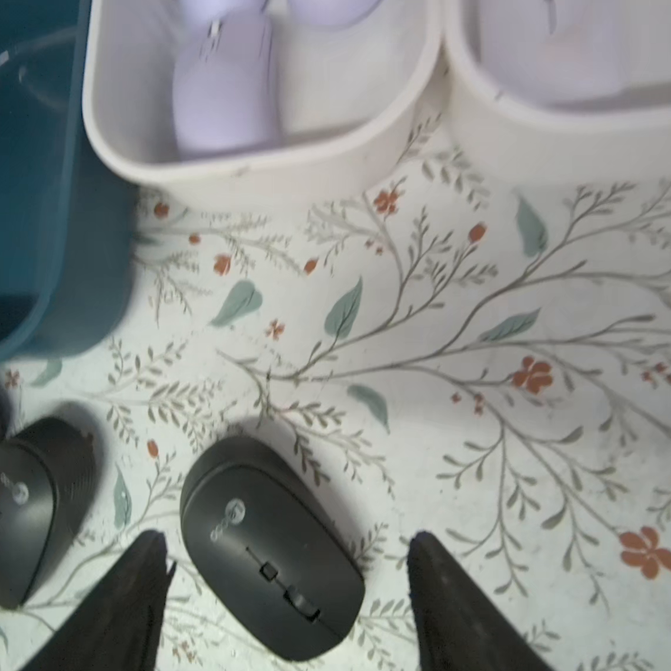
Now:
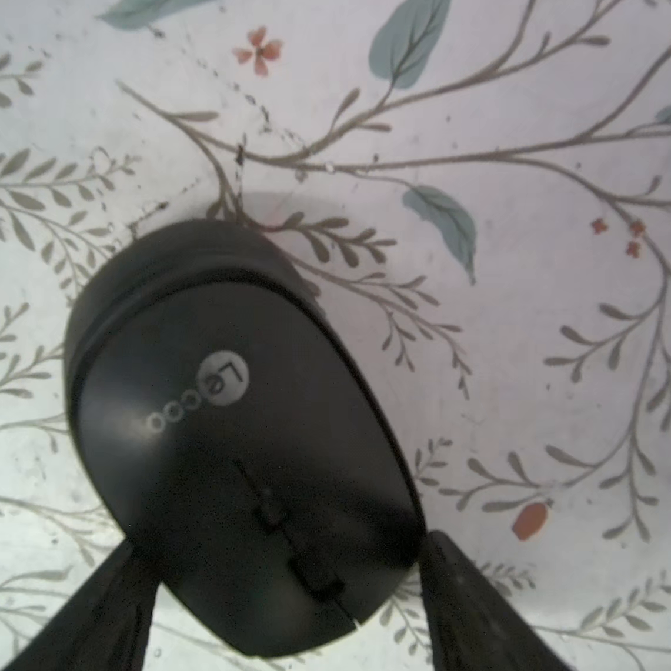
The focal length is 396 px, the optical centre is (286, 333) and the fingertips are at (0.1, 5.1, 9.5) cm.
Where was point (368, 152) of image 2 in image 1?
[327, 370]
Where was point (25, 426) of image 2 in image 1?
[172, 514]
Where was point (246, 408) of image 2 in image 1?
[246, 523]
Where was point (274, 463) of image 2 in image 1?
[264, 548]
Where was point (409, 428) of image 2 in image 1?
[363, 517]
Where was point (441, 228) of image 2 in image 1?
[368, 405]
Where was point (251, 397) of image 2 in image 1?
[247, 519]
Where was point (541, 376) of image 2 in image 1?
[436, 485]
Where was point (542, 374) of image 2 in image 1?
[436, 484]
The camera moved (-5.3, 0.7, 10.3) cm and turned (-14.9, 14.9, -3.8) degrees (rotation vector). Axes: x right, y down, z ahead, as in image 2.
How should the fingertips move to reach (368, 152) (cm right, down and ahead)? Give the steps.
Match in image 1: (327, 370)
Lens distortion: small
Corrected for the turn = (327, 370) rotated by (14.9, -14.9, 3.8) degrees = (224, 265)
Shift in x = 224 - 368 = -144 px
Pixels from centre = 224 - 286 = -62 px
Depth = (focal length * move right - pixels from centre * move ahead) / shift = (396 * (-5.3) - (-62) * 10.3) / (-144) = (-2098.8 - (-638.6)) / (-144) = -1460.2 / (-144) = 10.1 cm
Right of the camera: about 2.1 cm
Down from the camera: about -4.3 cm
From the fingertips = (right, down, depth) - fingertips = (2.1, -4.3, 10.1) - (0.1, 5.1, 9.5) = (2.0, -9.4, 0.6) cm
Between the fingers? no
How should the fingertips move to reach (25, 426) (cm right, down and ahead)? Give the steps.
Match in image 1: (172, 514)
Lens distortion: small
Corrected for the turn = (172, 514) rotated by (14.9, -14.9, 3.8) degrees = (54, 402)
Shift in x = 54 - 25 = 29 px
Pixels from centre = 54 - 286 = -232 px
Depth = (focal length * move right - pixels from centre * move ahead) / shift = (396 * (-5.3) - (-232) * 10.3) / 29 = (-2098.8 - (-2389.6)) / 29 = 290.8 / 29 = 10.0 cm
Right of the camera = (x - centre x) * depth / focal length = (25 - 286) * 10.0 / 396 = -6.6 cm
Down from the camera = (y - centre y) * depth / focal length = (426 - 333) * 10.0 / 396 = 2.3 cm
From the fingertips = (right, down, depth) - fingertips = (-6.6, 2.3, 10.0) - (0.1, 5.1, 9.5) = (-6.7, -2.8, 0.5) cm
Between the fingers? no
